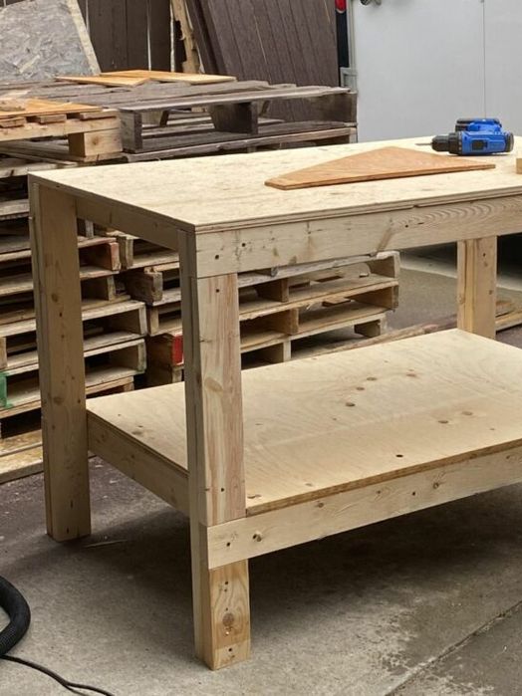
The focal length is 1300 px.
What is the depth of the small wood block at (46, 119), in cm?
451.6
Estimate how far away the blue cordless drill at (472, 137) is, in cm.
402.0
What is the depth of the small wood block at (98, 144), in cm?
469.5
